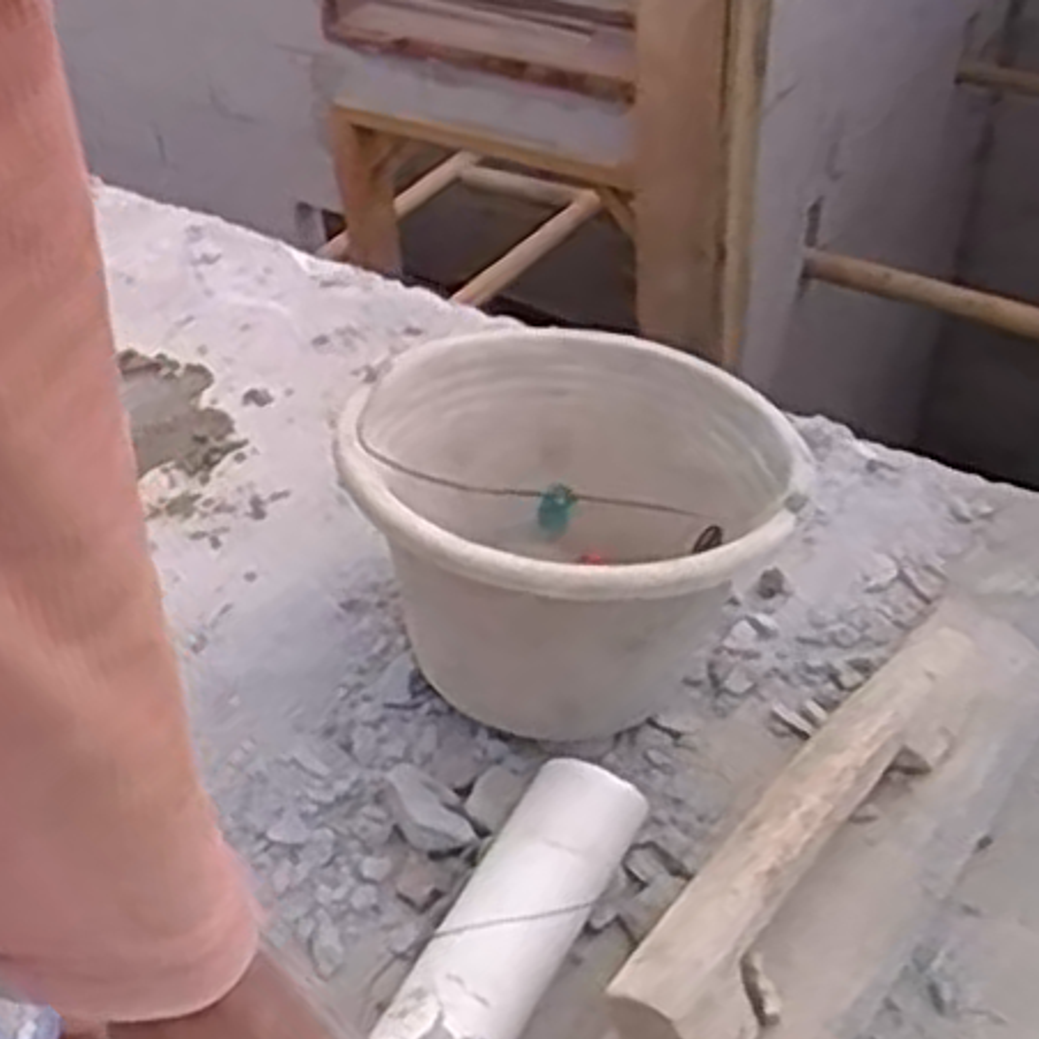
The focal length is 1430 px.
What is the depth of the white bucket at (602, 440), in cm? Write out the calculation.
Edges: (337, 473), (813, 473)
Physical size ≈ 27.2 cm
Size in pixels = 813 - 337 = 476 px
Depth = focal length · physical size / size in pixels = 1430 · 27.2 / 476 = 81.7 cm
